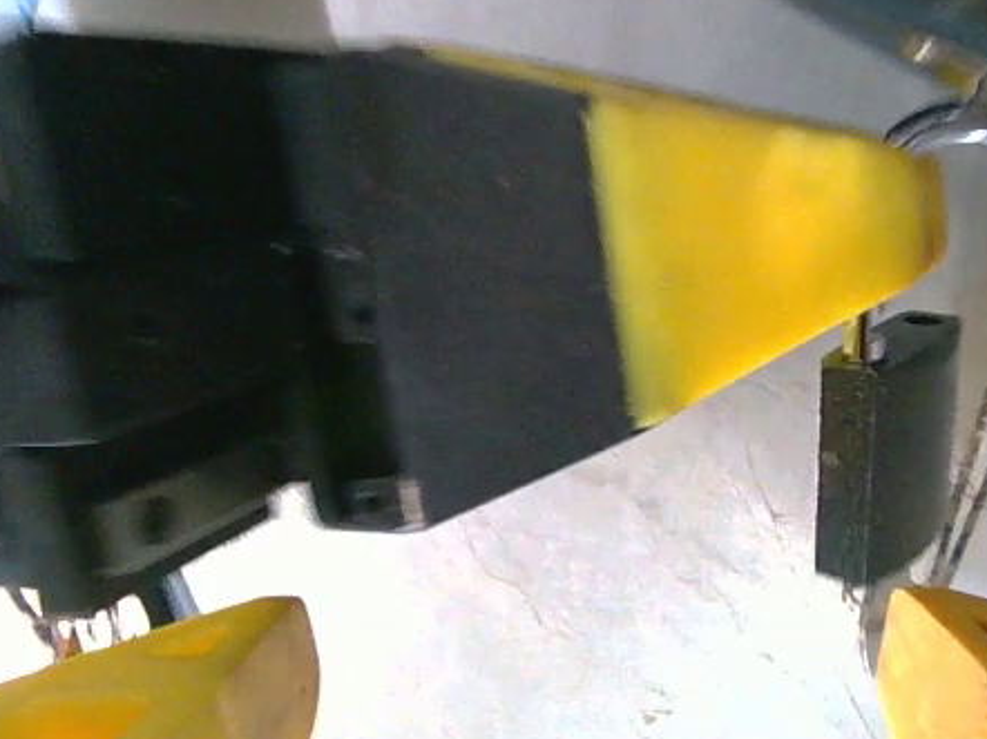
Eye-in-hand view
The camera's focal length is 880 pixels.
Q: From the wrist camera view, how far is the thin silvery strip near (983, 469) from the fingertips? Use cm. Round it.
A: It measures 9 centimetres.
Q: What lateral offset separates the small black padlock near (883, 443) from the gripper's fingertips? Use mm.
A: About 35 millimetres to the right.
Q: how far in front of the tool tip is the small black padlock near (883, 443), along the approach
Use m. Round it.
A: Roughly 0.02 metres ahead of the tips.
